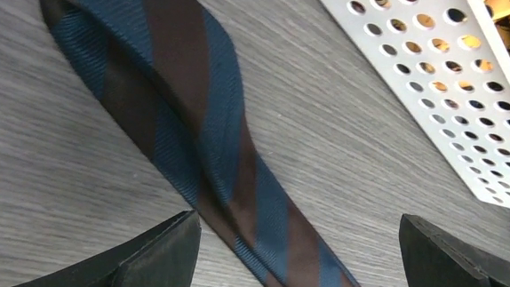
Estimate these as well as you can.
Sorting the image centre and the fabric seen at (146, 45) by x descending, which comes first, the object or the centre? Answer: the centre
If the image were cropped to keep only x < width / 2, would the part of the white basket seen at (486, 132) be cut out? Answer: yes
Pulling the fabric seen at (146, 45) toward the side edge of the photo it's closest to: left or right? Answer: left
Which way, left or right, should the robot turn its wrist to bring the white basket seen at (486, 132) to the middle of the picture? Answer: right
